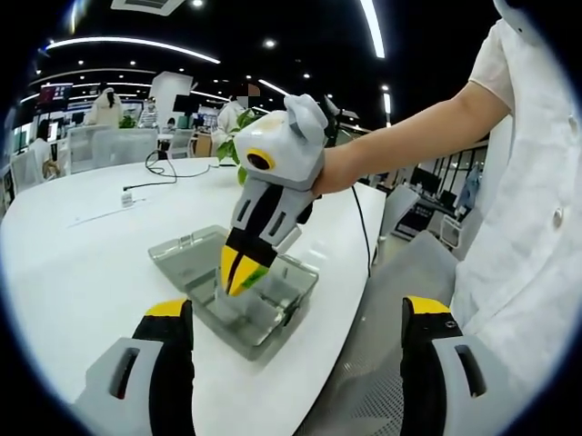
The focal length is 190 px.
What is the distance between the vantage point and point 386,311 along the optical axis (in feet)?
0.806

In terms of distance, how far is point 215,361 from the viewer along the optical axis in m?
0.158

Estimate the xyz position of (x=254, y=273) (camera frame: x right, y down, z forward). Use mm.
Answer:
(-39, 54, 176)

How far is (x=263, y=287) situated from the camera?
0.294m

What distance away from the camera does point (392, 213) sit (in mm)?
1142

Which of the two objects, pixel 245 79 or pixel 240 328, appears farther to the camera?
pixel 245 79

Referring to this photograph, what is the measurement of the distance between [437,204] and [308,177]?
10.222 ft

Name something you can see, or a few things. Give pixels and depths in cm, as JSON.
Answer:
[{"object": "box", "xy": [273, 314], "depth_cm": 24.8}]

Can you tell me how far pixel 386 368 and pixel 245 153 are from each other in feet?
0.884

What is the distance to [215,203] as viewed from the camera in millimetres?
558

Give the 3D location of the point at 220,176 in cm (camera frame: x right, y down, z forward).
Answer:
(-35.3, -19.4, 84.5)

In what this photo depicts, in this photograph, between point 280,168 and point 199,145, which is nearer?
point 280,168

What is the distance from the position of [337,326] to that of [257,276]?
6.37 inches

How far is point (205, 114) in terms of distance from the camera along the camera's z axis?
4.283 metres

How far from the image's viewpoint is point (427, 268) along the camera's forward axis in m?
0.240

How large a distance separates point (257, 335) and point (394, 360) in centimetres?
17.1

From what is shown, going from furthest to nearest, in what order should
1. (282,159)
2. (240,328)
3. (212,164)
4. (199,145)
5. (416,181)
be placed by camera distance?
(199,145), (416,181), (212,164), (240,328), (282,159)

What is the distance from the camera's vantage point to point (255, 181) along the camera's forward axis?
0.208 metres
